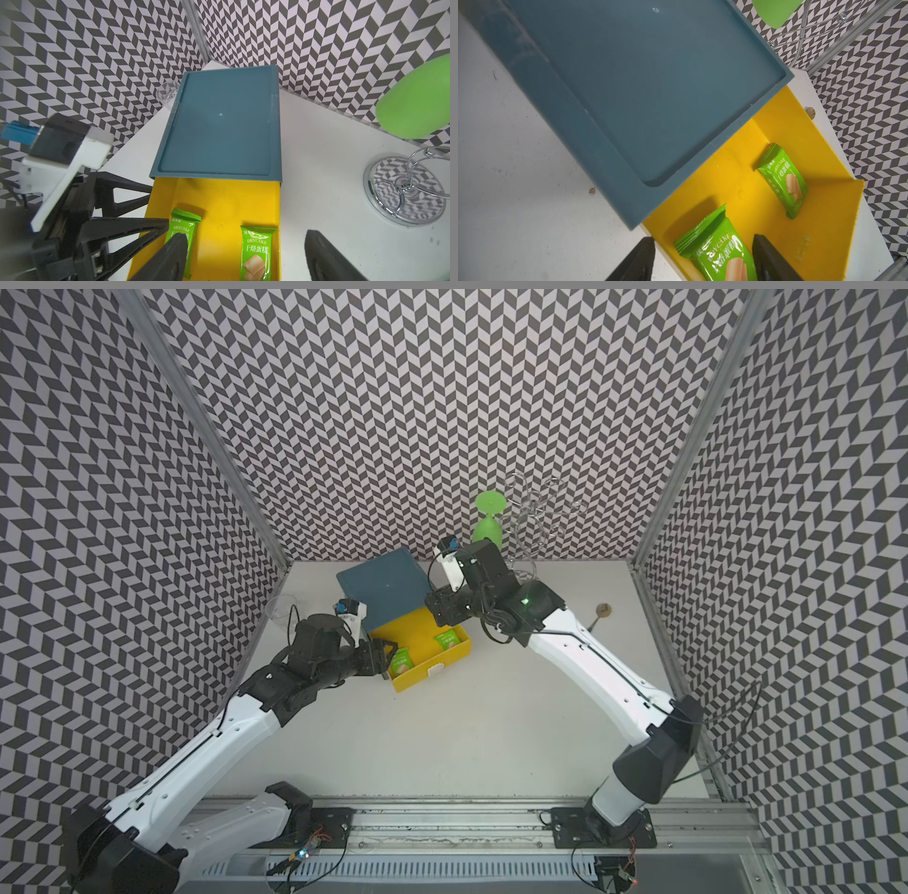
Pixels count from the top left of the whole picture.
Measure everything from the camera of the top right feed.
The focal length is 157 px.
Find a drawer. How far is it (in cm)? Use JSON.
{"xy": [738, 174], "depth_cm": 20.8}
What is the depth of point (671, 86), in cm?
11.5
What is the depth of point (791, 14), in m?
0.30
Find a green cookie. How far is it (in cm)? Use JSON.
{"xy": [718, 253], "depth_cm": 15.3}
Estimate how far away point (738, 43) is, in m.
0.17
